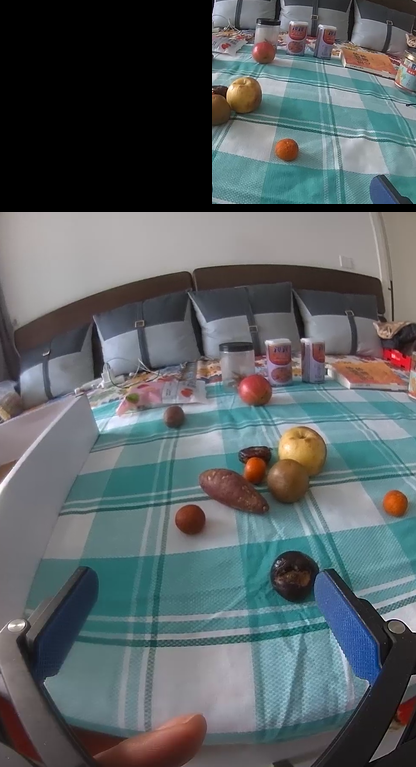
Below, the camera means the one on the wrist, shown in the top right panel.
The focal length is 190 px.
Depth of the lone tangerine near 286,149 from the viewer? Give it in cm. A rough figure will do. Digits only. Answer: 24
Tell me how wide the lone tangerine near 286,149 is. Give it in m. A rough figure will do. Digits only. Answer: 0.03
